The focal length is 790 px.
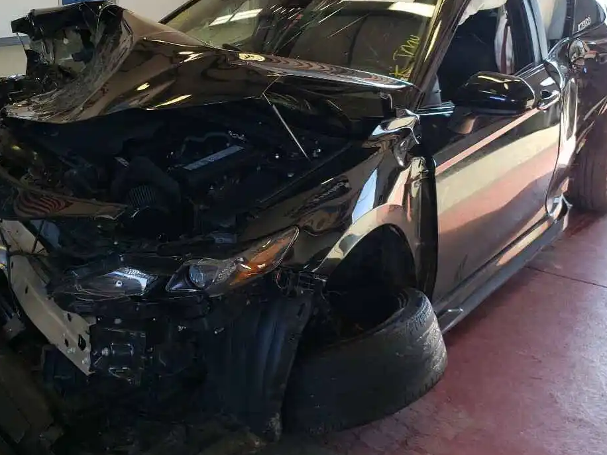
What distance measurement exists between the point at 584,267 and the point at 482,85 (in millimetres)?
1742

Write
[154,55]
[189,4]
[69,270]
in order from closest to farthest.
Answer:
[69,270]
[154,55]
[189,4]

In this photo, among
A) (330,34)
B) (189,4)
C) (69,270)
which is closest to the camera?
(69,270)

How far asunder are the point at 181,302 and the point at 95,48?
4.06 ft

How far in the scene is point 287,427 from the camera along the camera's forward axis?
232 centimetres

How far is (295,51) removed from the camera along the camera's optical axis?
9.79 feet

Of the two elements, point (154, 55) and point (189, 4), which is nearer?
point (154, 55)

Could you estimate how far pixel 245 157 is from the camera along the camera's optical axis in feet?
7.94

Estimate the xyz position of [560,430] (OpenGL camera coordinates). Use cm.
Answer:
(86, -68, -276)

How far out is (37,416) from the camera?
2211mm

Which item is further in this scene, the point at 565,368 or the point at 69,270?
the point at 565,368

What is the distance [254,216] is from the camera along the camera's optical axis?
2.20m

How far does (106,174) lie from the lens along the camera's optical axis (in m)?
2.42

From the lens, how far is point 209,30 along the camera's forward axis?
3.40 meters

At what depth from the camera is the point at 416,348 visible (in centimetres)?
237

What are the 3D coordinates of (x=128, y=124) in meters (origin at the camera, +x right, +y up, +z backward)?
(-0.55, 0.33, -2.46)

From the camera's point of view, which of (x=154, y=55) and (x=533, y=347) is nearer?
(x=154, y=55)

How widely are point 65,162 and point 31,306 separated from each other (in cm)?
46

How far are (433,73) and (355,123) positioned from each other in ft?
1.99

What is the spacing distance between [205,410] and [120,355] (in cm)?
35

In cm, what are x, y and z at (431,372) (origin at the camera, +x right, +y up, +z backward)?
(38, -43, -243)

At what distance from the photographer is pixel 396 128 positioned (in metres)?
2.44

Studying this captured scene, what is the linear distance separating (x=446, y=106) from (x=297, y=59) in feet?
1.79
